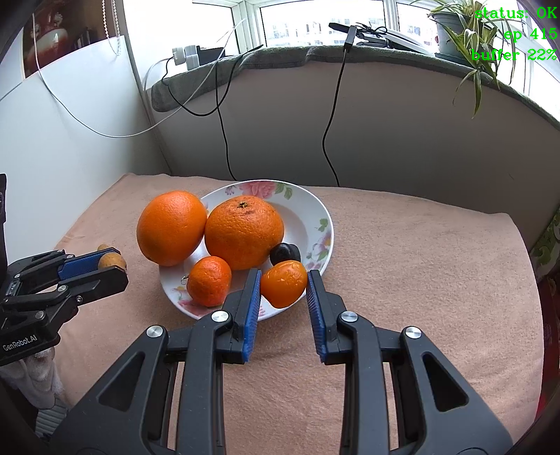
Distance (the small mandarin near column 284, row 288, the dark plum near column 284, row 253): 6.8 cm
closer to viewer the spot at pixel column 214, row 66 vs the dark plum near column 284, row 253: the dark plum near column 284, row 253
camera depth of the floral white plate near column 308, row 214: 22.3 cm
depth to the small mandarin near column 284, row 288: 10.9 cm
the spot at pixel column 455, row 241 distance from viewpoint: 18.9 cm
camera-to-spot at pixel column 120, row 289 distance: 11.1 cm
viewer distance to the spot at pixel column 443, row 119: 26.4 cm
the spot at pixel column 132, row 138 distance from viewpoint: 45.4 cm
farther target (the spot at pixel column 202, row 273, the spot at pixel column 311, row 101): the spot at pixel column 311, row 101
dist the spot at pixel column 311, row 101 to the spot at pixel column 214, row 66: 21.4 cm
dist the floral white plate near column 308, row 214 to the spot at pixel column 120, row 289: 18.5 cm
